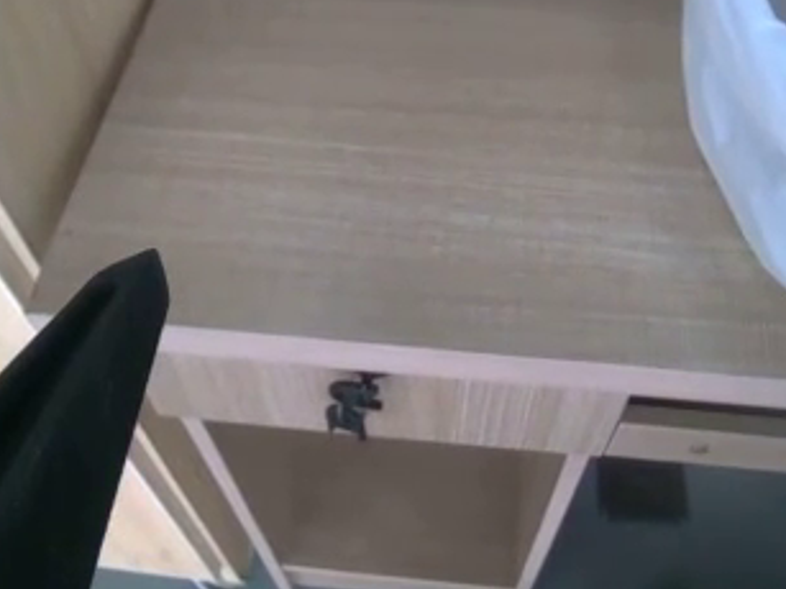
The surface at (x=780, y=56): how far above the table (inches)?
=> 4.0 in
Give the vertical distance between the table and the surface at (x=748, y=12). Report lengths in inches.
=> 4.1 in
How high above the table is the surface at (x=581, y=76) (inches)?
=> 0.0 in
